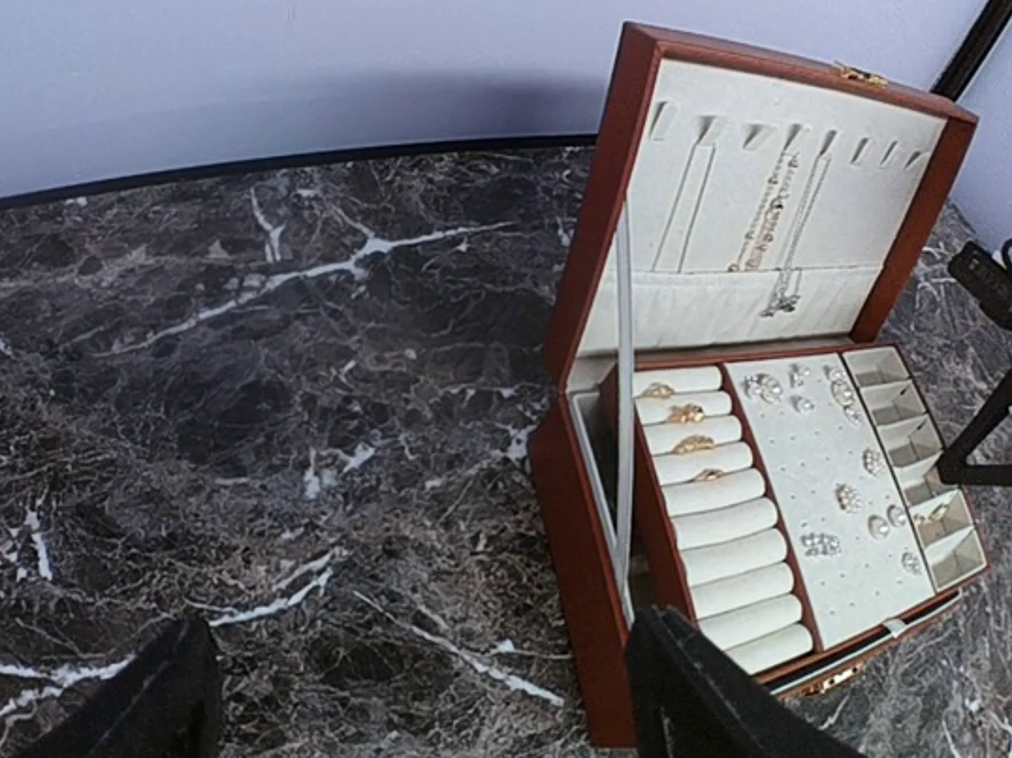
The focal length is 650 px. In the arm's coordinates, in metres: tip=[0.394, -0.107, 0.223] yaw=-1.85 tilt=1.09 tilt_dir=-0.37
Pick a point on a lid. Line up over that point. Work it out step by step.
Lid: pixel (785, 183)
Going straight down, the gripper lands at: (352, 712)
Offset right in the picture ≈ 0.188 m
Offset up in the picture ≈ 0.201 m
Picture right, in the arm's axes = (cos(yaw), sin(yaw)) = (cos(-1.85), sin(-1.85)) = (-0.276, -0.961)
Picture up, in the arm's axes = (-sin(yaw), cos(yaw)) = (0.961, -0.276)
Move = offset right * picture right + offset up * picture up = 0.188 * (-0.276, -0.961) + 0.201 * (0.961, -0.276) = (0.141, -0.236) m
Goal = tip + move = (0.394, -0.107) + (0.141, -0.236) = (0.535, -0.343) m
Length of the move = sqrt(0.141^2 + (-0.236)^2) = 0.275 m
Lined up before the move (within 0.02 m)? 0.275 >= 0.02, so no
